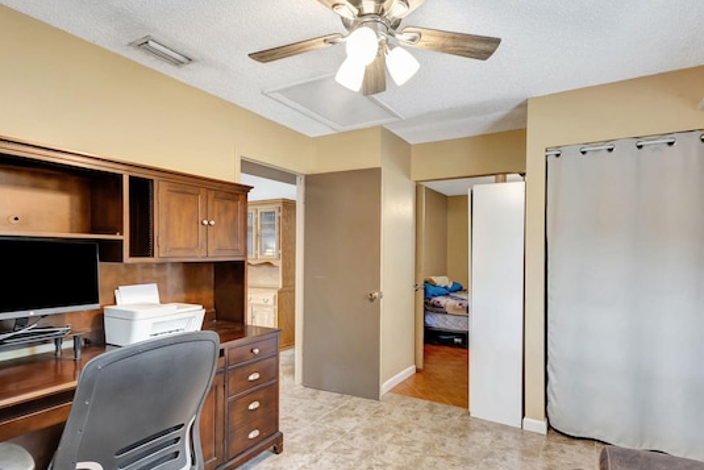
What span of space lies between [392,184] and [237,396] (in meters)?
2.37

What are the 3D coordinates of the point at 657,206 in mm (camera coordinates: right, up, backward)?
(2049, 191, -2522)

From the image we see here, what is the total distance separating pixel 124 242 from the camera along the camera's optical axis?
2.08m

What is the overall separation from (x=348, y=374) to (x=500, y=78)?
2799 mm

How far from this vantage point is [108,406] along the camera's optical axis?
1.19m

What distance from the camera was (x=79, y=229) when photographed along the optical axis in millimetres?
2207

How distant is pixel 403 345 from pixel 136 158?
297 centimetres

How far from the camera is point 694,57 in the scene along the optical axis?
2.31 metres

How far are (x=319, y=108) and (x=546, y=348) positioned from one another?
101 inches

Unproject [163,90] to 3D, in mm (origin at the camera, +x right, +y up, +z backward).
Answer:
(-1248, 956, -2638)

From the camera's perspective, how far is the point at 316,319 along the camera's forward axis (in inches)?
150

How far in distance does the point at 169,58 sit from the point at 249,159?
1.02 metres

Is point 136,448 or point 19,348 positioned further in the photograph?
point 19,348

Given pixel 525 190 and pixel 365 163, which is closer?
pixel 525 190

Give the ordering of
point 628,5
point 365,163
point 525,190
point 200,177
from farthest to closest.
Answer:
point 365,163
point 525,190
point 200,177
point 628,5

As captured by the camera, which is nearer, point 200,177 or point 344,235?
point 200,177

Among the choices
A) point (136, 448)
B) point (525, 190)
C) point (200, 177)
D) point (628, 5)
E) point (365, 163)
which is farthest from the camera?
point (365, 163)

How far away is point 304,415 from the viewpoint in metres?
3.15

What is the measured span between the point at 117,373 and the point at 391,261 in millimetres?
2790

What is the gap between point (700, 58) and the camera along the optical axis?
7.63ft

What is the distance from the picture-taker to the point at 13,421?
146 cm

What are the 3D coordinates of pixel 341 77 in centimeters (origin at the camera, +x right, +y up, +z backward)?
(-5, 72, -179)

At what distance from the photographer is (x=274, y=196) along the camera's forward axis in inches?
231
